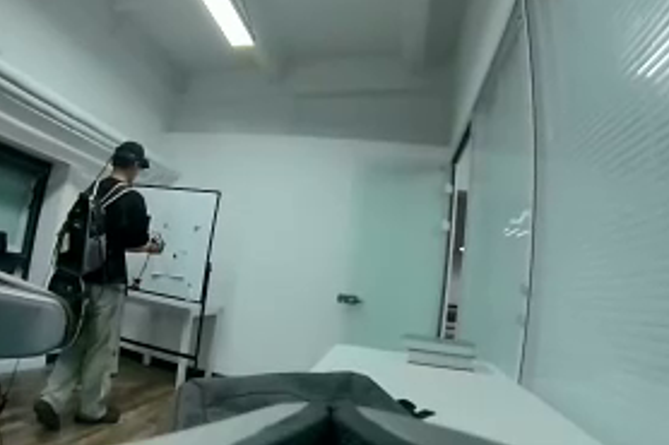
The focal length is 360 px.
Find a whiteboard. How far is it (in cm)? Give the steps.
Position in the image: (179, 212)
Endpoints: (164, 295), (180, 188)
Size in pixels = √((180 - 164)² + (295 - 188)²) = 108 px
Actual size ≈ 90.3 cm
Distance = focal length × actual size / size in pixels = 360 × 90.3 / 108 = 301.0 cm
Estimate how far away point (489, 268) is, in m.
1.61
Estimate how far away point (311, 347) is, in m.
3.19
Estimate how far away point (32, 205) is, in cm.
274.1
